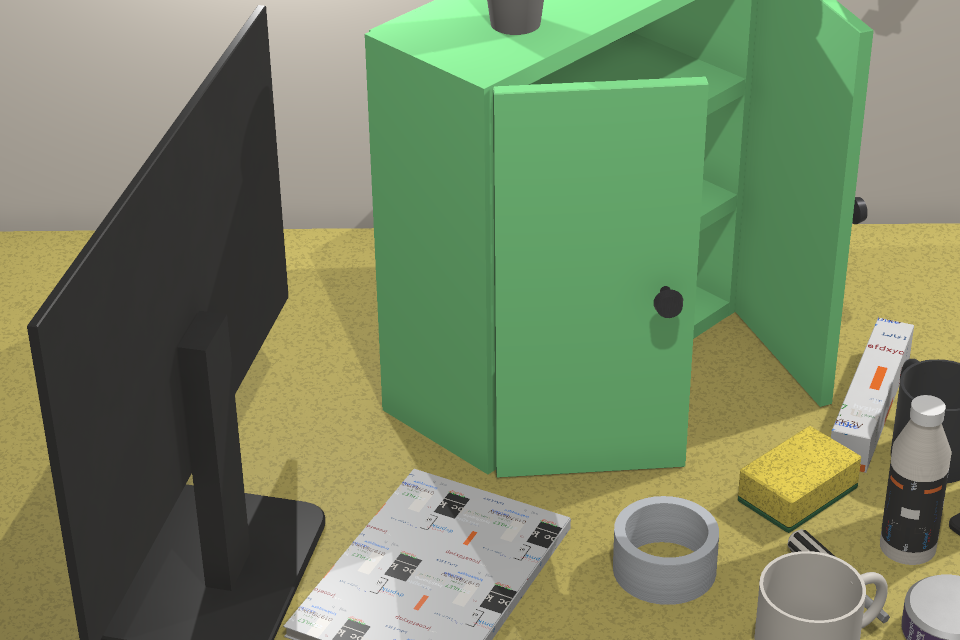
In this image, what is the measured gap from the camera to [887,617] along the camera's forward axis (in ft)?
5.96

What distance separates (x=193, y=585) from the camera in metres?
1.86

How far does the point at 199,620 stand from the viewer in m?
1.83

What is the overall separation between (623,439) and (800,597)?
265 millimetres

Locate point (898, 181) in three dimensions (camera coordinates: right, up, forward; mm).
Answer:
(482, 159, 2344)

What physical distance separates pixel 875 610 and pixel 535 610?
0.993 ft

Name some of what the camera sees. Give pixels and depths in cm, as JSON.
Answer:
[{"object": "mug", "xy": [815, 598], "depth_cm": 180.1}, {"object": "box", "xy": [873, 389], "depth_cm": 204.2}]

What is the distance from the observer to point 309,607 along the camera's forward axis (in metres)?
1.83

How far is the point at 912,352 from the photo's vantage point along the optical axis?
2.17m

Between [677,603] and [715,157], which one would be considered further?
[715,157]

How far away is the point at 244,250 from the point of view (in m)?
1.86

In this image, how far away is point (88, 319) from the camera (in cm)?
151.3

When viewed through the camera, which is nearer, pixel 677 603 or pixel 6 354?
pixel 677 603

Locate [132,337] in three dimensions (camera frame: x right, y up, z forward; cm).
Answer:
(-27.4, -1.4, 160.7)

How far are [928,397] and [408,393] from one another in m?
0.52

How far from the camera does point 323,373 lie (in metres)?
2.15

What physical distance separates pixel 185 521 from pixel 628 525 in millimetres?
421

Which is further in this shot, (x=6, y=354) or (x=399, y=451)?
(x=6, y=354)
